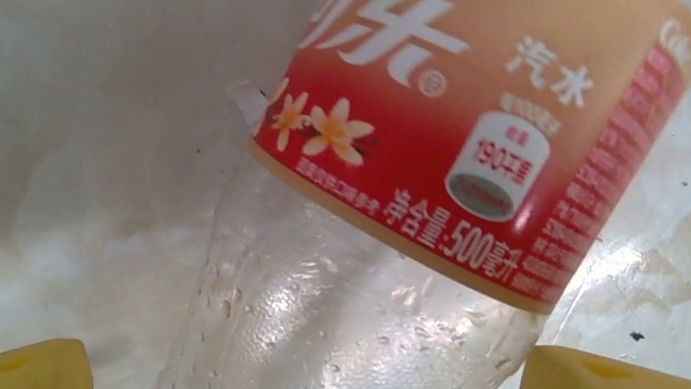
How does the arm need to move the fingertips, in the gripper frame, to reach the orange label, in centimeters? Positive means right and down and forward.

2.4, -5.4, 0.0

